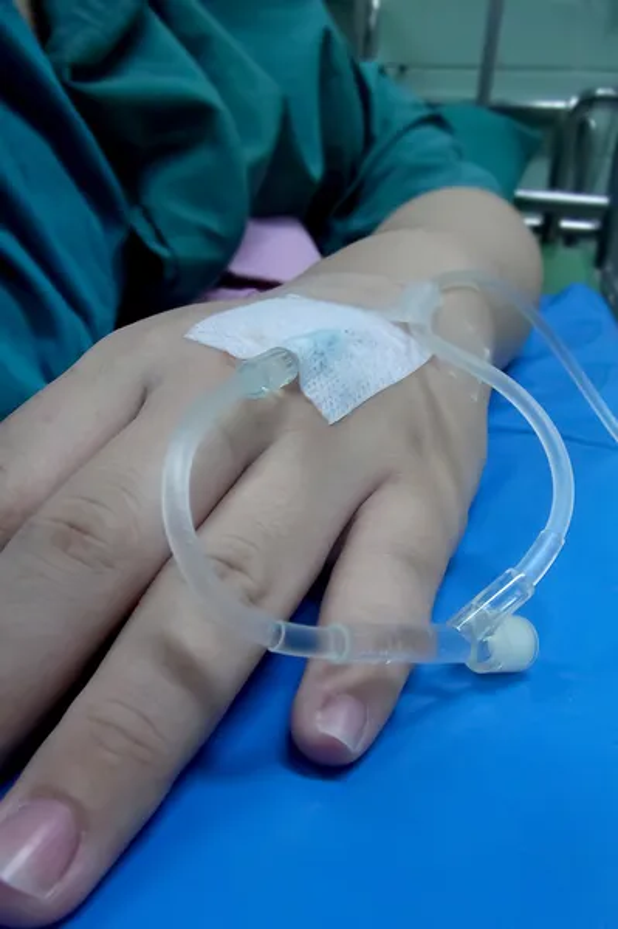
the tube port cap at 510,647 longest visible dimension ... 1.3 cm
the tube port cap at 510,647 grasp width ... 0.9 cm
